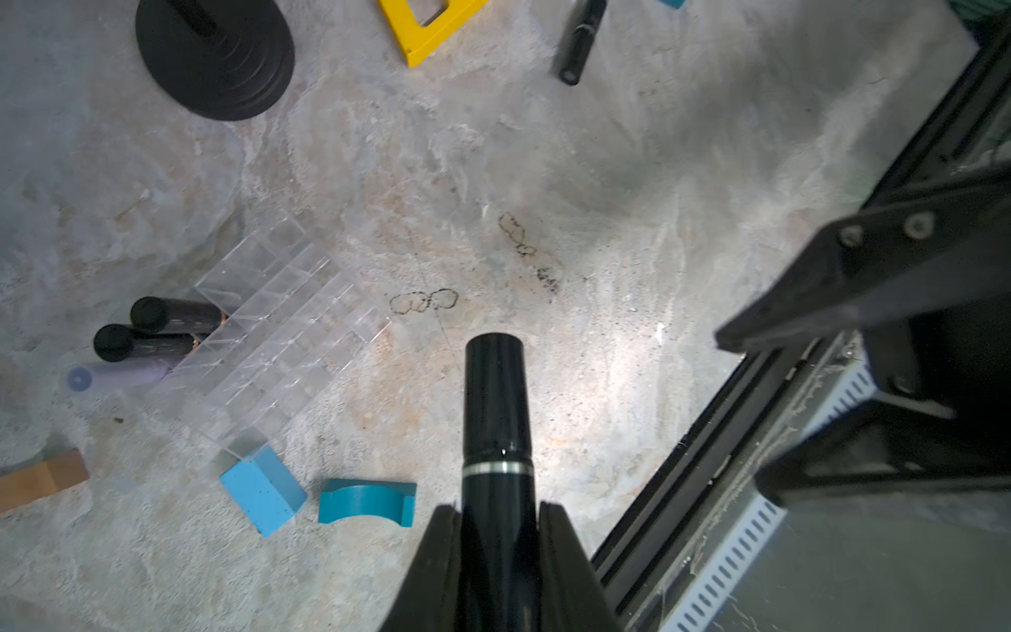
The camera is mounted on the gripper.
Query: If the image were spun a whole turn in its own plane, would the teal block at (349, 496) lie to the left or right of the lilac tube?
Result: Right.
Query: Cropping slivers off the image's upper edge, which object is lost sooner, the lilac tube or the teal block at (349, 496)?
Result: The lilac tube.
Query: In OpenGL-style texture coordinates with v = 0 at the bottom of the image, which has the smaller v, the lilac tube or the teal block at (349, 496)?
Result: The teal block.
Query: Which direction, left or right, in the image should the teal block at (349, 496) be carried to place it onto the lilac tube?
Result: Left.
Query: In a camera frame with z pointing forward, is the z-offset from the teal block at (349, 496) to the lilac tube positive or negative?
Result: Negative.
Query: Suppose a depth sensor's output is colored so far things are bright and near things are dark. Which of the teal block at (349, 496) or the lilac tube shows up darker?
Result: The lilac tube.
